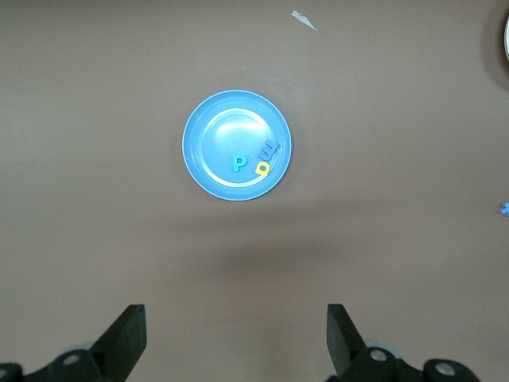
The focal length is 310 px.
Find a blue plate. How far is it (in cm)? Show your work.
Position in the image: (219, 132)
Edge pixels: (197, 106), (276, 184)
Apparent size = √((276 - 197)² + (184 - 106)²) = 111 px
Real size ≈ 20.0 cm
Distance = focal length × real size / apparent size = 310 × 20.0 / 111 = 55.9 cm
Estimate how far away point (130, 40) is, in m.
0.554
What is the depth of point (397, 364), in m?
0.100
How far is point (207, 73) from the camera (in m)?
0.559
